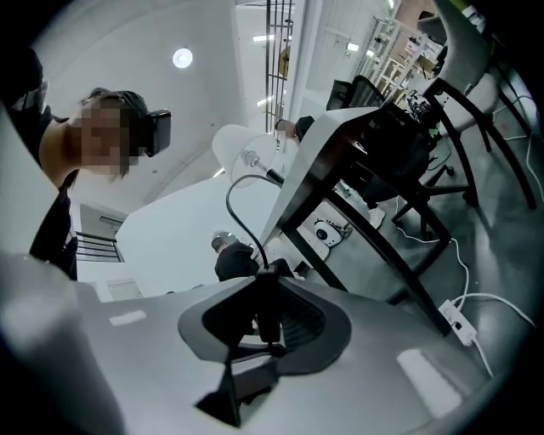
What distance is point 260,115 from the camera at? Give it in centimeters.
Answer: Estimated at 436.0 cm.
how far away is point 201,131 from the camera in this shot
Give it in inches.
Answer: That's 156.5 in.
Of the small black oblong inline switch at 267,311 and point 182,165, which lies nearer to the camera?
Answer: The small black oblong inline switch at 267,311 is closer to the camera.
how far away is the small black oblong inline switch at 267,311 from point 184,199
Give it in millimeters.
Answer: Looks like 2861 mm.
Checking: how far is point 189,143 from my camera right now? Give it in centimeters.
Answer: Depth: 402.6 cm.
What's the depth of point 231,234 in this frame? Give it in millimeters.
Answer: Approximately 2122 mm.
